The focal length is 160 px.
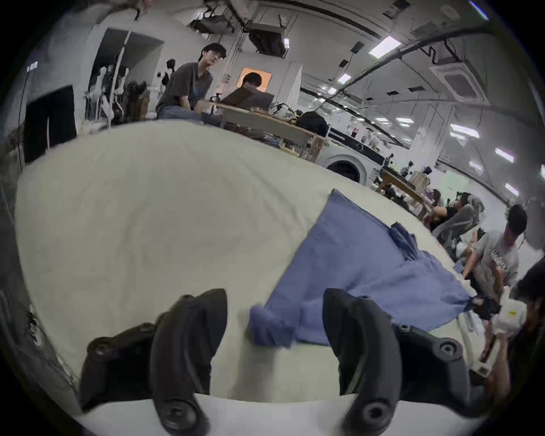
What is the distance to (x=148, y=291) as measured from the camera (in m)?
0.114

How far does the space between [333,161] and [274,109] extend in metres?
0.647

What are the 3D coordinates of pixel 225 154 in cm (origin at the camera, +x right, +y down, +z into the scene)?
(-15.1, -20.5, 47.9)

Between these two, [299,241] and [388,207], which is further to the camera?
[388,207]

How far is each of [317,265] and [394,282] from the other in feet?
0.569

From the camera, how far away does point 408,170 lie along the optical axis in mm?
3850

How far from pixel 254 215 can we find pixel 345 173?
1295 mm

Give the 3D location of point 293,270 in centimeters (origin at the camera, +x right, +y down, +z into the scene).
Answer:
(2.6, 6.7, 19.9)

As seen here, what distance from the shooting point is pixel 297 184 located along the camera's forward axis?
1.539 ft

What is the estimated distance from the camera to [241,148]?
0.620 m

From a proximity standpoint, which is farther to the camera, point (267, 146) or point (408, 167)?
point (408, 167)

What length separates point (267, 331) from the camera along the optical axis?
0.419 ft

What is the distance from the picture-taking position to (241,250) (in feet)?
0.660

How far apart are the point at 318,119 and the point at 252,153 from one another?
2.773 ft

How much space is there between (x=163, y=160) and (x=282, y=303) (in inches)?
15.42

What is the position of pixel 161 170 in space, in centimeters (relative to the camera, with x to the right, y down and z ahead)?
(-23.4, -10.0, 27.8)

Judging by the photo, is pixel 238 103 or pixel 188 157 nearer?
pixel 188 157

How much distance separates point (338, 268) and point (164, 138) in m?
0.632

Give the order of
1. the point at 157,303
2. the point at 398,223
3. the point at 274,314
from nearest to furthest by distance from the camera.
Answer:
1. the point at 157,303
2. the point at 274,314
3. the point at 398,223

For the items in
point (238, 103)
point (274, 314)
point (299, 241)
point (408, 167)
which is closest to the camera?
point (274, 314)

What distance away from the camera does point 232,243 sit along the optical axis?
0.679ft

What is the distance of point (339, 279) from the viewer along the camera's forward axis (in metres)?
0.209

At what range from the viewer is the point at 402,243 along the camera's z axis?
15.12 inches
